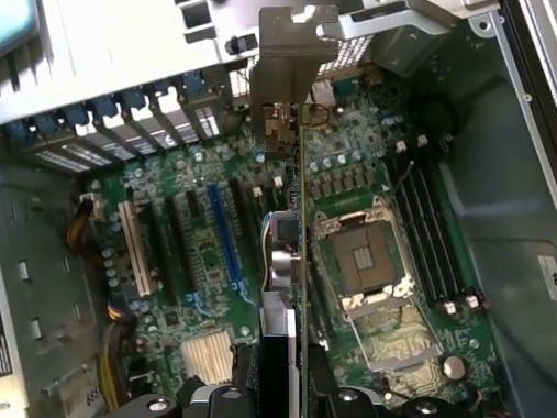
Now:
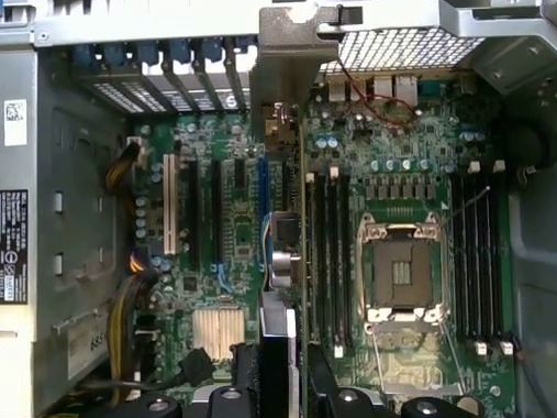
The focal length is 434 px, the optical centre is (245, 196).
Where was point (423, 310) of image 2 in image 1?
[391, 287]
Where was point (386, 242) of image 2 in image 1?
[342, 233]
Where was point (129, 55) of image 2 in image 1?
[60, 121]
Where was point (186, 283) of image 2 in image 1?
[167, 319]
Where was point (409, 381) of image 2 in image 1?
[394, 355]
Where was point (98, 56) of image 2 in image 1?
[32, 128]
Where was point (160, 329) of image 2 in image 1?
[153, 369]
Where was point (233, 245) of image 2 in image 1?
[203, 272]
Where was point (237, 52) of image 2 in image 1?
[159, 95]
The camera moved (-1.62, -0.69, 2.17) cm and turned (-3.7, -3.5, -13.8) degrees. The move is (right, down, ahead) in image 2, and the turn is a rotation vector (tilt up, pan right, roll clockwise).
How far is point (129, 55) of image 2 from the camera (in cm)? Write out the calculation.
Match in image 1: (60, 121)
Lens distortion: small
Without the rotation = (60, 121) rotated by (3.7, 3.5, 13.8) degrees = (114, 55)
Parallax in x = 114 - 129 = -15 px
Pixels from centre = 114 - 245 = -131 px
Depth = (focal length · move right - pixels from centre · move ahead) / parallax = (434 · (-1.62) - (-131) · 2.17) / (-15) = (-703.08 - (-284.27)) / (-15) = -418.81 / (-15) = 27.9 cm
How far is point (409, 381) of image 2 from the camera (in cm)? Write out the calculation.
Match in image 1: (394, 355)
Lens distortion: small
Without the rotation = (394, 355) rotated by (3.7, 3.5, 13.8) degrees = (381, 361)
Parallax in x = 381 - 409 = -28 px
Pixels from centre = 381 - 245 = 136 px
Depth = (focal length · move right - pixels from centre · move ahead) / parallax = (434 · (-1.62) - 136 · 2.17) / (-28) = (-703.08 - 295.12) / (-28) = -998.2 / (-28) = 35.6 cm
